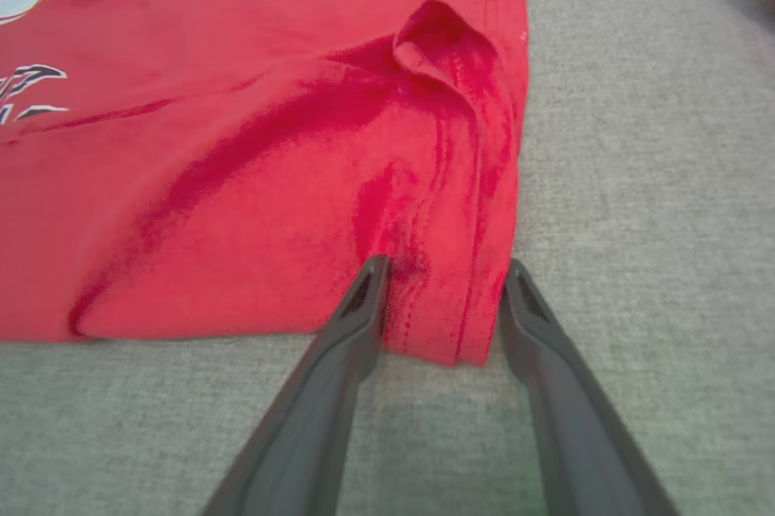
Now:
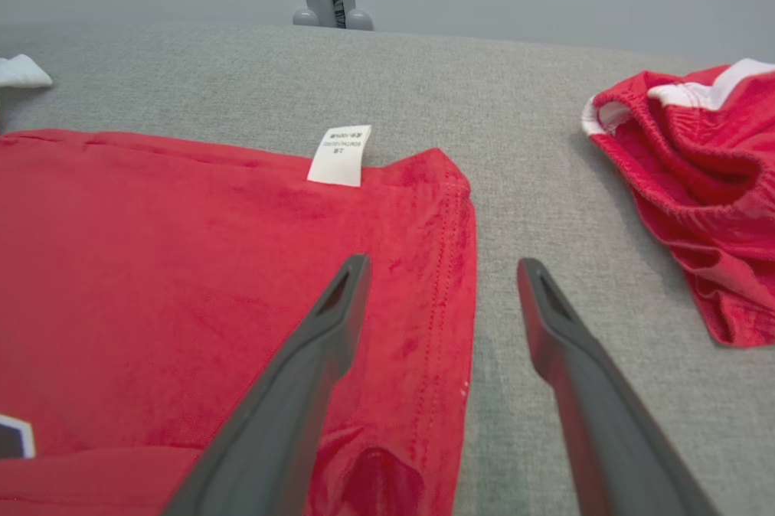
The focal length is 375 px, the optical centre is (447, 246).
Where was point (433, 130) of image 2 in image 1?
[535, 10]
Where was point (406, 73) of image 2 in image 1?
out of view
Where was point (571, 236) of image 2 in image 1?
[771, 124]
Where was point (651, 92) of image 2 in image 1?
out of view
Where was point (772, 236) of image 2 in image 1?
out of view
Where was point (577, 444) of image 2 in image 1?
on the gripper
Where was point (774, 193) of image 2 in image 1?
out of view
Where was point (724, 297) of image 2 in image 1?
out of view
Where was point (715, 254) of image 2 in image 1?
out of view
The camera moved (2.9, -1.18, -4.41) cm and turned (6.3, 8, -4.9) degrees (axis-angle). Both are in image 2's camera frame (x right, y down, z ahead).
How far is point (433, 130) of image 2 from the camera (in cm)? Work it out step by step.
Same point in image 1: (535, 10)
Lens distortion: small
Without the rotation = (535, 10) rotated by (-6.3, -8, 4.9) degrees = (494, 74)
Disparity in x = 494 − 433 = 61 px
Pixels from centre = 494 − 447 = 47 px
Depth = (focal length × move right − pixels from centre × move ahead) ÷ disparity = (375 × 2.9 − 47 × (-4.41)) ÷ 61 = (1087.5 − (-207.27)) ÷ 61 = 1294.77 ÷ 61 = 21.2 cm
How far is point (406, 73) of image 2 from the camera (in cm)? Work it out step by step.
Same point in image 1: out of view, so can't triangulate
Depth by eye ≈ 24.7 cm
